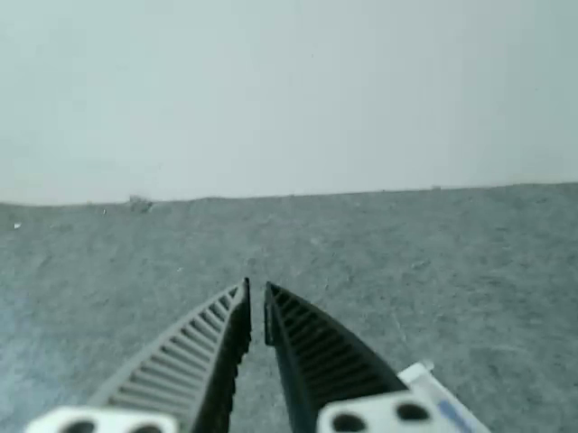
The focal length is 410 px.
sensor-to-pouch located at <425, 378> distance (centimetres): 33.4
sensor-to-pixel <170, 24> distance (centimetres): 45.4
sensor-to-pixel <156, 123> distance (centimetres): 51.5
sensor-to-pixel <68, 363> distance (centimetres): 35.7
sensor-to-pixel <420, 204> distance (centimetres): 55.3
sensor-to-pixel <414, 116> distance (centimetres): 51.7
nearer of pixel <50, 188> and pixel <296, 363>: pixel <296, 363>
Euclidean distance pixel <420, 204> to the pouch located at <425, 378> (centimetres): 27.3
